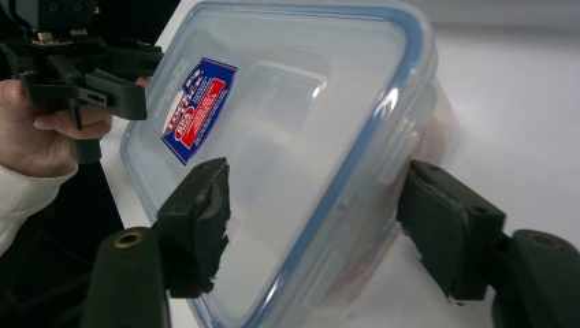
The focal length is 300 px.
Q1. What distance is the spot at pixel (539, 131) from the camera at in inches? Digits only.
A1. 4.7

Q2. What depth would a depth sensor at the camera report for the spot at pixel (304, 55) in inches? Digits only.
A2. 4.6

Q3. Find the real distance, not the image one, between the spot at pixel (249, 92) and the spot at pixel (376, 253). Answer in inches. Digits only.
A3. 3.7

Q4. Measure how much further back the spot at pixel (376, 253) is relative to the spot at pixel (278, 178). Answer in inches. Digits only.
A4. 1.3

